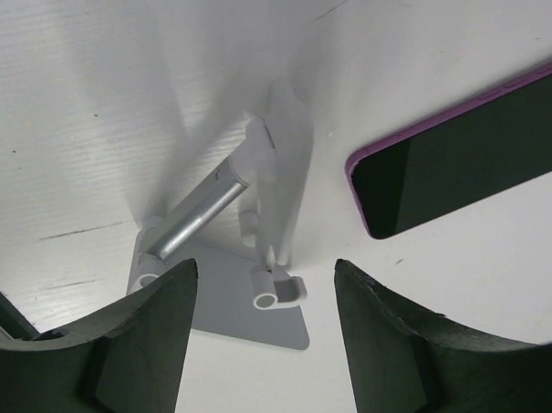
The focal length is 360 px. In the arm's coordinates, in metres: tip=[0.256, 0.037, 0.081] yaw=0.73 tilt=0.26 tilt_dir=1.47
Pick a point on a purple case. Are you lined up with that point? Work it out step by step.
Purple case: pixel (546, 70)
Where the gripper would land: (243, 177)
Gap right in the image ~ 0.156 m
Gap up in the image ~ 0.053 m
Image right, in the arm's axes = (cos(yaw), sin(yaw)) = (cos(0.73), sin(0.73)) = (0.745, 0.667)
Image up, in the arm's axes = (-sin(yaw), cos(yaw)) = (-0.667, 0.745)
Move = gap right * image right + gap up * image up = 0.156 * (0.745, 0.667) + 0.053 * (-0.667, 0.745) = (0.081, 0.144) m
Target = tip + move = (0.256, 0.037) + (0.081, 0.144) = (0.337, 0.181) m
Length of the move = sqrt(0.081**2 + 0.144**2) = 0.165 m
Lined up (within 0.02 m)? 0.165 >= 0.02, so no
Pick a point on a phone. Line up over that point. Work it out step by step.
Phone: pixel (495, 141)
Where the gripper would land: (243, 177)
Gap right in the image ~ 0.142 m
Gap up in the image ~ 0.015 m
Image right, in the arm's axes = (cos(yaw), sin(yaw)) = (cos(0.73), sin(0.73)) = (0.745, 0.667)
Image up, in the arm's axes = (-sin(yaw), cos(yaw)) = (-0.667, 0.745)
Move = gap right * image right + gap up * image up = 0.142 * (0.745, 0.667) + 0.015 * (-0.667, 0.745) = (0.096, 0.106) m
Target = tip + move = (0.256, 0.037) + (0.096, 0.106) = (0.352, 0.143) m
Length of the move = sqrt(0.096**2 + 0.106**2) = 0.143 m
Lined up before the move (within 0.02 m)? 0.143 >= 0.02, so no
